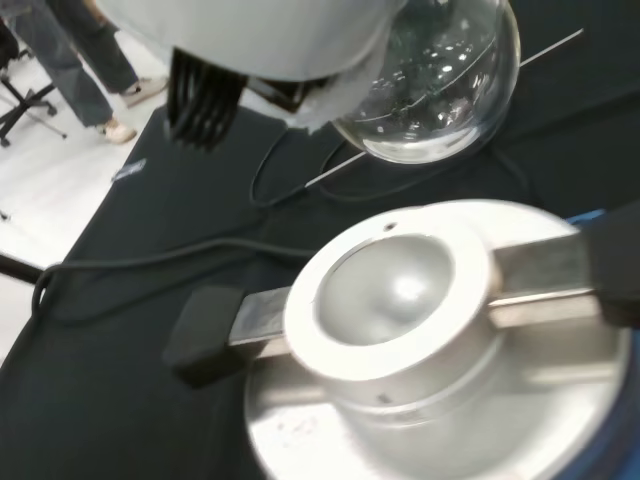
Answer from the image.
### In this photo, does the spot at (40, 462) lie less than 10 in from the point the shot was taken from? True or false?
false

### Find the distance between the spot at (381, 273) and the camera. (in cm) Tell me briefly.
In this image, the depth of the spot at (381, 273) is roughly 22.6 cm.

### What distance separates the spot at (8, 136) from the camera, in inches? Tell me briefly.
Measured from the camera, the spot at (8, 136) is 142.2 in away.

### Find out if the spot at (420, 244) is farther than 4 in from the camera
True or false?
true

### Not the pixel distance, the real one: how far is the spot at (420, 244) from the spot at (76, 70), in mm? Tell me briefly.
The distance of the spot at (420, 244) from the spot at (76, 70) is about 2726 mm.

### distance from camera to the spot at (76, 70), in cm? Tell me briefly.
Measured from the camera, the spot at (76, 70) is 261.5 cm away.

